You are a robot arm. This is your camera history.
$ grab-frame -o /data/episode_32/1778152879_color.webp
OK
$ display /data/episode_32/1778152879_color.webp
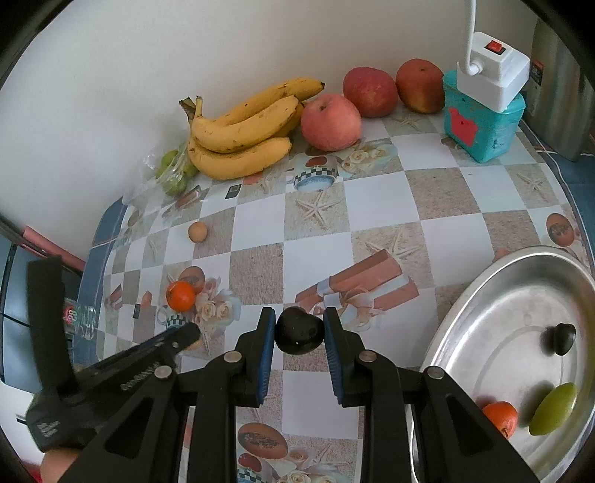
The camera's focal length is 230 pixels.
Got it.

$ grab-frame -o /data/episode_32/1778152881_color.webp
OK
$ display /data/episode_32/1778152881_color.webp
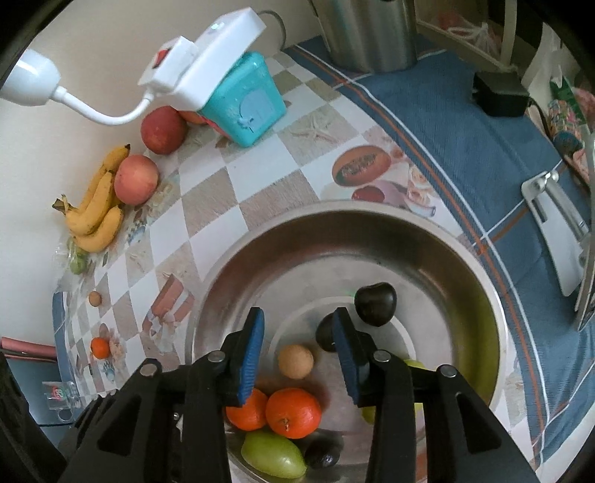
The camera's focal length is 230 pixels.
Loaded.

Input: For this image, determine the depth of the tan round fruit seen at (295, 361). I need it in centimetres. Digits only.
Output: 14.5
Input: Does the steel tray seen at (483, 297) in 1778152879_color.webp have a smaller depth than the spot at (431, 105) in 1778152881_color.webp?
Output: Yes
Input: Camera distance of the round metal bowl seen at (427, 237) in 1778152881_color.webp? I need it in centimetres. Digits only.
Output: 12.4
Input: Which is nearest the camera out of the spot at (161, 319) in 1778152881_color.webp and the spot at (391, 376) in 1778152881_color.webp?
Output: spot at (391, 376) in 1778152881_color.webp
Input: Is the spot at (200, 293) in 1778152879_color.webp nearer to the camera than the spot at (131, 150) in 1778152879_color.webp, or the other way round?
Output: spot at (200, 293) in 1778152879_color.webp
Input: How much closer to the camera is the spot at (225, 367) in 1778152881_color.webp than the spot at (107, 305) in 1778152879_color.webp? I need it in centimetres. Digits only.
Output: 26.8
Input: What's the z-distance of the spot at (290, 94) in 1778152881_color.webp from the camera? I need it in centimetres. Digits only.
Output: 22.9
